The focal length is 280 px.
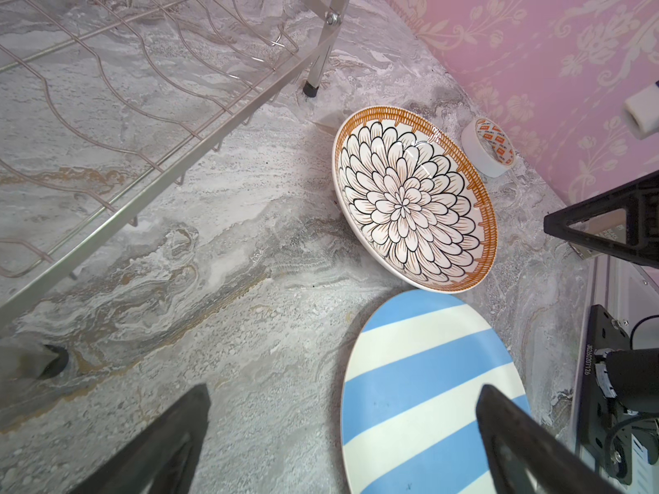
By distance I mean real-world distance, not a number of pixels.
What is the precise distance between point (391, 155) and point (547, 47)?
1.196 feet

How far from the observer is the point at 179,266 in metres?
0.204

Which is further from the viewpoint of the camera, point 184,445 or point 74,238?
point 74,238

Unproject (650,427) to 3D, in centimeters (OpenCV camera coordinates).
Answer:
(40.9, 21.5, 33.7)

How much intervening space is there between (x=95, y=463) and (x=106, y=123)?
21.2cm

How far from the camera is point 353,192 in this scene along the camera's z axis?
28.7 centimetres

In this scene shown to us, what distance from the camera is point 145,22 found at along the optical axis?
0.268 meters

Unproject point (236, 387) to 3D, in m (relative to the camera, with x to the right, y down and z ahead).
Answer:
(-0.062, 0.088, 0.191)

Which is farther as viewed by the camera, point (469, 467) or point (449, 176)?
point (449, 176)

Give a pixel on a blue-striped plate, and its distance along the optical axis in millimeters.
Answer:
(417, 385), 238 millimeters

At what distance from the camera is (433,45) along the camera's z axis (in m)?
0.520

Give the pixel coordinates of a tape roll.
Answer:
[489, 147]

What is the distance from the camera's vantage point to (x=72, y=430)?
156 mm

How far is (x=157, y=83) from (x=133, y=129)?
5.3 centimetres

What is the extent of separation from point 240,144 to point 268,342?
6.59 inches

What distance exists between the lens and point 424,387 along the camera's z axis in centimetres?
24.1

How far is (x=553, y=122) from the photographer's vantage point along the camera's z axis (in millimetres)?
479

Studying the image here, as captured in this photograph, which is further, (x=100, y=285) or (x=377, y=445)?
(x=377, y=445)

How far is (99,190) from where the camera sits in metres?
0.202
